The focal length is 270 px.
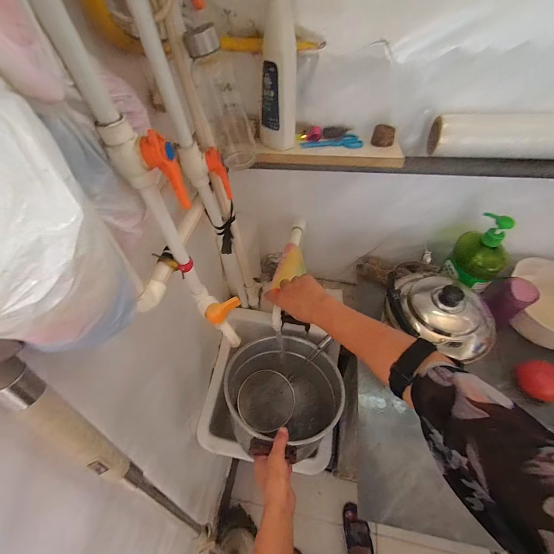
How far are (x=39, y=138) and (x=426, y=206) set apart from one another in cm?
77.6

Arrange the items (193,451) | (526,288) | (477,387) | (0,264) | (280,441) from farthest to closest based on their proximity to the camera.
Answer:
(193,451) → (526,288) → (280,441) → (477,387) → (0,264)

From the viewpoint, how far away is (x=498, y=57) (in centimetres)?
42.0

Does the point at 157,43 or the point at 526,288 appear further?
the point at 526,288

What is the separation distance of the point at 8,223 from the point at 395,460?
673 mm

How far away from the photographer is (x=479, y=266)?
613 millimetres

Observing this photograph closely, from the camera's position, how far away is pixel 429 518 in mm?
479

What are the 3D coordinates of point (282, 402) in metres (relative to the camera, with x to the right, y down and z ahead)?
(0.015, 0.351, 0.752)

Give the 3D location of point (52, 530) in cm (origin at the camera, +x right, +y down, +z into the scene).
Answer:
(-27.0, 30.5, 32.3)

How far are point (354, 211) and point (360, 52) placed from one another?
0.39 m

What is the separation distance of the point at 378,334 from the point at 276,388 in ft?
1.61

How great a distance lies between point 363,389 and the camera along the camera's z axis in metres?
0.62

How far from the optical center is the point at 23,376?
0.746 ft

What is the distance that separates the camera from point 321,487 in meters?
1.12

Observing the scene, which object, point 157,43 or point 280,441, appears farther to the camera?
point 280,441

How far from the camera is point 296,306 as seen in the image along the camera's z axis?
0.46m

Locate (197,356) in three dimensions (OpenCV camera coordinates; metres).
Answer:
(-0.204, 0.204, 0.688)

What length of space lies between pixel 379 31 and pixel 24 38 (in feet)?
1.58

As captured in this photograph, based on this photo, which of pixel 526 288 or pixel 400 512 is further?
pixel 526 288

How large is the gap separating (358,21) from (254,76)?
18.8 cm

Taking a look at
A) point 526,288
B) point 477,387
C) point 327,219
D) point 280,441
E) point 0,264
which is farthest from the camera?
point 327,219

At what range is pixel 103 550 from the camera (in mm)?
426

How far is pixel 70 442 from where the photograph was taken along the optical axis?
293 millimetres
